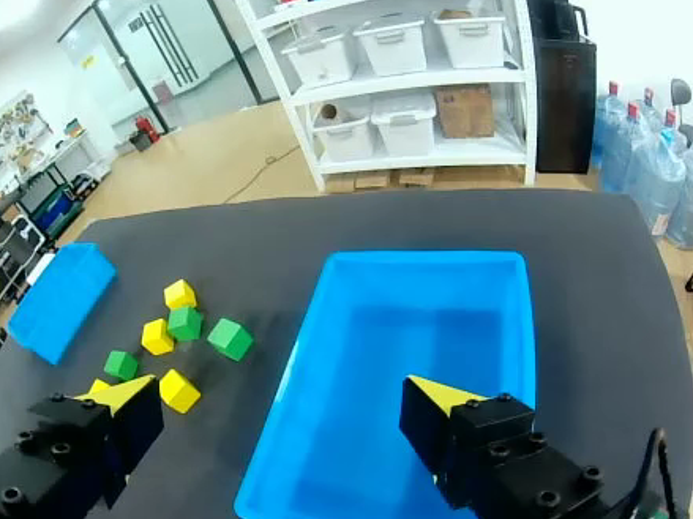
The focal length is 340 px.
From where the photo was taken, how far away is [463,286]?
0.277 meters

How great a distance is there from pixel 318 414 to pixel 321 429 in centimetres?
1.4

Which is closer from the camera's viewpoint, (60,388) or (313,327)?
(313,327)

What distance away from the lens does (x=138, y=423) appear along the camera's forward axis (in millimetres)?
77

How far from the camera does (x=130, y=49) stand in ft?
9.024

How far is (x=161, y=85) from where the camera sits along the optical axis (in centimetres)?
316.1

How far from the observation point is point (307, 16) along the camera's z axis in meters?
1.482

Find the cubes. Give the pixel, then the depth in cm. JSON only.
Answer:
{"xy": [228, 341], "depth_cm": 31.3}

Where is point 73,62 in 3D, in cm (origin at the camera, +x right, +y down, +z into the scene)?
(-353.4, -277.6, 276.5)

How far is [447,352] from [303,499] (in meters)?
0.173

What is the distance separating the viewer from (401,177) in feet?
5.468

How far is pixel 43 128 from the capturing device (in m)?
2.782

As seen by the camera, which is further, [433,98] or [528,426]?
[433,98]

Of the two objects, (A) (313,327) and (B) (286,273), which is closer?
(A) (313,327)

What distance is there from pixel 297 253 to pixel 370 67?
1.322 meters

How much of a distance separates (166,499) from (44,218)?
395.5 centimetres

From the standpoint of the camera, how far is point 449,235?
1.229ft

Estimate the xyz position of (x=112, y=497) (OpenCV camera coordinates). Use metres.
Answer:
(-0.057, 0.062, 0.053)
